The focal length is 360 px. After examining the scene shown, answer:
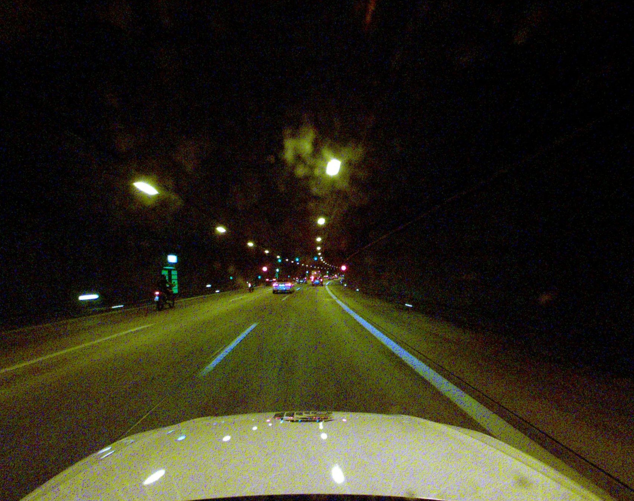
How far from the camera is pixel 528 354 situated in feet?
22.8

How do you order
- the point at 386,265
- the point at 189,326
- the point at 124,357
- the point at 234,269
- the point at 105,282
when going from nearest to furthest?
the point at 124,357
the point at 189,326
the point at 105,282
the point at 386,265
the point at 234,269

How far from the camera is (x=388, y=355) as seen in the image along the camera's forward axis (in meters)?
6.95

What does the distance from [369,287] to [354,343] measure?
26.3 meters

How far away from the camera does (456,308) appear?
13.9 meters

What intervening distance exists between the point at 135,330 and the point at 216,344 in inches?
155

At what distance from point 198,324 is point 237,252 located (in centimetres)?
3530

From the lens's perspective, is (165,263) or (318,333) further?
(165,263)

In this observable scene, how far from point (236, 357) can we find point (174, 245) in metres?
23.7

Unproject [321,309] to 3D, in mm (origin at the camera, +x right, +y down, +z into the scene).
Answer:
(189, 2718, 16750)

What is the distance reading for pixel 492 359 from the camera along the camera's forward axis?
21.4ft

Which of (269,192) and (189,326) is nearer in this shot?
(189,326)

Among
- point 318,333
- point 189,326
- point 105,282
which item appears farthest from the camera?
point 105,282

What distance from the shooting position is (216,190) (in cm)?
1438

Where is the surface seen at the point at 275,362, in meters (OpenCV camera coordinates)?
(-0.75, 2.01, 6.42)

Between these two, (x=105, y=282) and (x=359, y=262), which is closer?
(x=105, y=282)

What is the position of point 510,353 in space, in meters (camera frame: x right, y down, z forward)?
(3.71, 1.97, 7.05)

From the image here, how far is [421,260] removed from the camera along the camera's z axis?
17928 millimetres

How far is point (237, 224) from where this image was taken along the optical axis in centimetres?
2306

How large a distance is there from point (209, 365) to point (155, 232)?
19.5 meters

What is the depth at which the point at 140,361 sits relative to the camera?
635 centimetres

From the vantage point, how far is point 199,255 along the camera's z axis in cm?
3434

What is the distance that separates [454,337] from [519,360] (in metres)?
2.43
